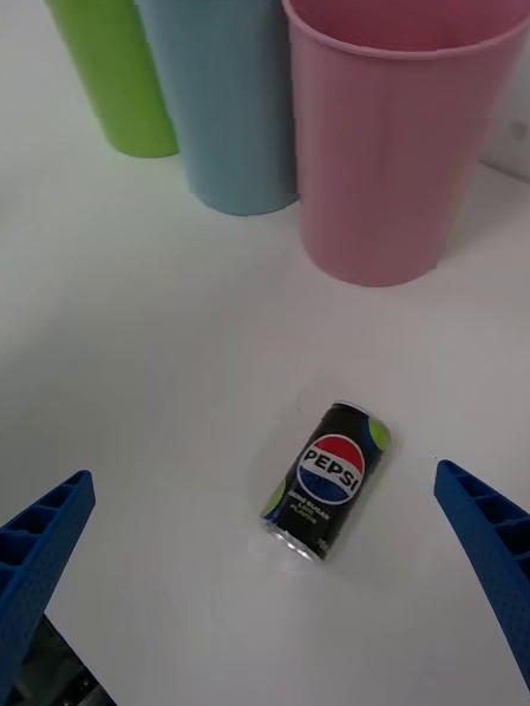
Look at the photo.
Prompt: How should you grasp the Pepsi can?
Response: Gently across its sides, without crushing it.

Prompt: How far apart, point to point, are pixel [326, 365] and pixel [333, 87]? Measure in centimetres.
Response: ~21.7 cm.

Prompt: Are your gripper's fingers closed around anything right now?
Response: No, they're open.

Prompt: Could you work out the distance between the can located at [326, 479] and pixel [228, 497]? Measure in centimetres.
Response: ~9.0 cm.

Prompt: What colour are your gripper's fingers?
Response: Your gripper's fingers are blue.

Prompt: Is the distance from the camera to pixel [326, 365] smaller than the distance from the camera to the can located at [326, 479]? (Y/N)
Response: N.

